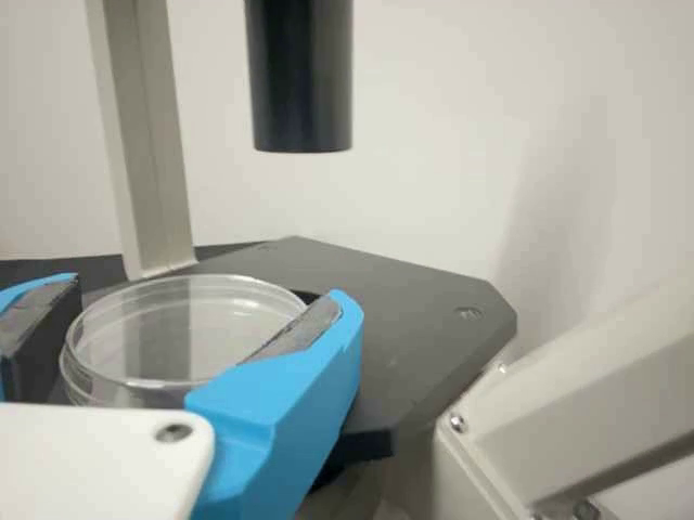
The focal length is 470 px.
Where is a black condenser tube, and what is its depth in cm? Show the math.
Location: (298, 70)
Opposite edges: (249, 76), (351, 76)
Apparent size = 351 - 249 = 102 px
True size ≈ 4.3 cm
Depth = focal length × true size / apparent size = 470 × 4.3 / 102 = 19.8 cm
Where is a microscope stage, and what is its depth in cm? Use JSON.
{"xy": [413, 313], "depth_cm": 22.4}
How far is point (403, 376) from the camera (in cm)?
17.2
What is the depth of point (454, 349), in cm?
19.1
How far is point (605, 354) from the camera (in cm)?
13.6
